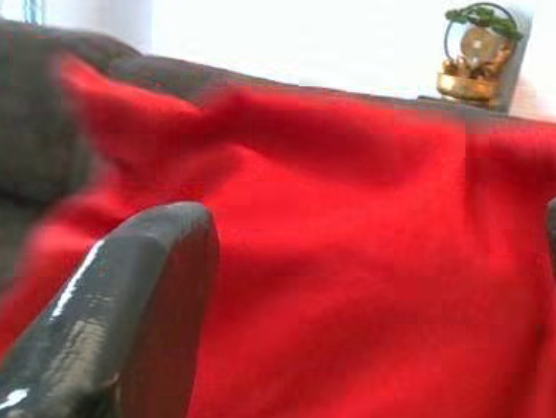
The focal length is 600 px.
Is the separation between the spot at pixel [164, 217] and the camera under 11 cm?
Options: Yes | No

Yes

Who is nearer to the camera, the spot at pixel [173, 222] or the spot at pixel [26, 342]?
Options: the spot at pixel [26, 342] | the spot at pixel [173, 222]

the spot at pixel [26, 342]

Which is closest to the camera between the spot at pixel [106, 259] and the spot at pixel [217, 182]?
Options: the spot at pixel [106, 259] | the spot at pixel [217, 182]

the spot at pixel [106, 259]

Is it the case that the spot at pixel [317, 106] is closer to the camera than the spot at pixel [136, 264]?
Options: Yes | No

No

